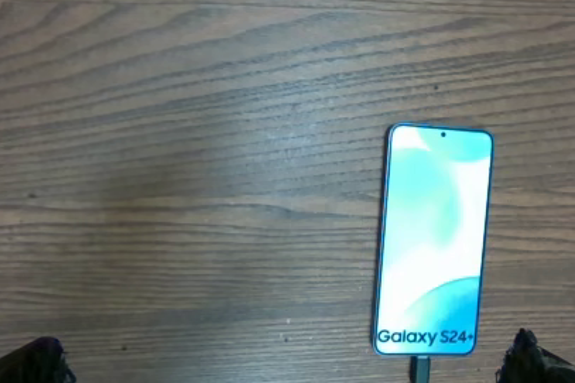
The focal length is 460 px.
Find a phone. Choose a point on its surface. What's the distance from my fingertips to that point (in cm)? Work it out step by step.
Where the fingertips would meet: pixel (287, 365), depth: about 9.5 cm
Phone: pixel (437, 157), depth: about 30.8 cm
Forward = object depth - fingertip depth = 30.8 - 9.5 = 21.3 cm
Right of the fingertips: about 9.8 cm
Down from the fingertips: about -6.4 cm
Straight-line distance = sqrt(forward^2 + right^2 + down^2) = sqrt(21.3^2 + 9.8^2 + (-6.4)^2) = 24.3 cm
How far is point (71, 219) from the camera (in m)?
0.283
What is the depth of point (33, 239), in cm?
28.1
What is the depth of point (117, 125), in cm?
28.4
